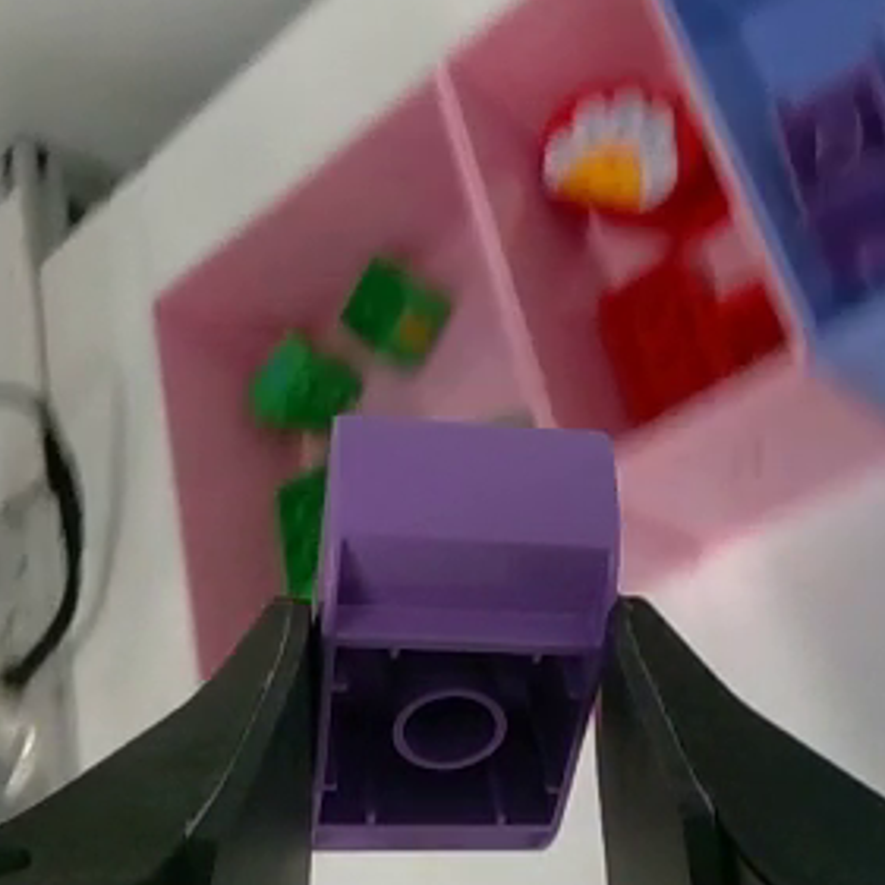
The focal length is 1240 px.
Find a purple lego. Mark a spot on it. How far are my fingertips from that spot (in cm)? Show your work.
Where the fingertips would meet: pixel (462, 624), depth ≈ 14.9 cm
Purple lego: pixel (467, 584), depth ≈ 13.3 cm
Ahead = object depth − fingertip depth = 13.3 − 14.9 = -1.6 cm
Right of the fingertips ≈ 0.1 cm
Down from the fingertips ≈ -0.7 cm
Total distance = √(ahead² + right² + down²) = √((-1.6)² + 0.1² + (-0.7)²) = 1.7 cm
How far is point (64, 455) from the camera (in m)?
0.564
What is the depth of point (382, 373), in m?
0.478
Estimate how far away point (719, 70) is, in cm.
36.7
